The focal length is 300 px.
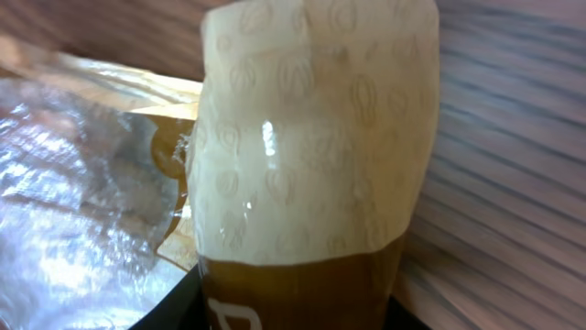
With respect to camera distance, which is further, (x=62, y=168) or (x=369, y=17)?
(x=62, y=168)

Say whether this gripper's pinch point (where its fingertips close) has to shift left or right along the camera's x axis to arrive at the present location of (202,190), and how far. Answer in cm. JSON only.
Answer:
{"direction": "left", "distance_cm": 2.1}

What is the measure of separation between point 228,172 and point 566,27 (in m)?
0.095

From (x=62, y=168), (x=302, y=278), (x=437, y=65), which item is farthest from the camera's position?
(x=62, y=168)

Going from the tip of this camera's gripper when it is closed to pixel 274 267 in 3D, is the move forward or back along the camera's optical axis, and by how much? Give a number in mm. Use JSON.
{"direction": "back", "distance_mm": 30}

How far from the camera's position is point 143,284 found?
0.126 m

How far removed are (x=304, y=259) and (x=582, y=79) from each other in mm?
87

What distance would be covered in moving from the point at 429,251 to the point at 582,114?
0.186 feet

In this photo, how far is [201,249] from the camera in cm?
7.4

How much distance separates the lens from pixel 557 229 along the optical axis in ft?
0.283

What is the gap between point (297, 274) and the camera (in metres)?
0.064

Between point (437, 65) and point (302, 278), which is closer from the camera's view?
point (302, 278)

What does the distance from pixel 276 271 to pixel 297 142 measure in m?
0.029

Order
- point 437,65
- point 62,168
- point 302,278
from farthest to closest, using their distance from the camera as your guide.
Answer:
point 62,168 → point 437,65 → point 302,278

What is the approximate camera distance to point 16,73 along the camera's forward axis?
13.2cm

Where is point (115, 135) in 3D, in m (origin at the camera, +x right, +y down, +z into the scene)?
(-0.072, -0.012, 0.121)

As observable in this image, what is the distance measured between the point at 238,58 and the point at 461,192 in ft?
0.251

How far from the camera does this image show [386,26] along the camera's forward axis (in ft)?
0.235

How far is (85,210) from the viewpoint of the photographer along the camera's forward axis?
0.130m

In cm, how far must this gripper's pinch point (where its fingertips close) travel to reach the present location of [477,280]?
6.1

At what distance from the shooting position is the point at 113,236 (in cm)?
12.8

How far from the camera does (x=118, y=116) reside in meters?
0.120

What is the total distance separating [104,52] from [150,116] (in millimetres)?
34

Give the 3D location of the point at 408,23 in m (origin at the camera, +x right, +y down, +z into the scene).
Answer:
(0.030, -0.036, 0.076)

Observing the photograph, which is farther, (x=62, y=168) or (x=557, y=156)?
(x=62, y=168)

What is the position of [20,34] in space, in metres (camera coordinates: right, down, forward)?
(-0.118, -0.057, 0.129)

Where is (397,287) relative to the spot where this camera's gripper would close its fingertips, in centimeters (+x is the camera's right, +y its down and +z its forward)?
(3.8, 0.8, 0.8)
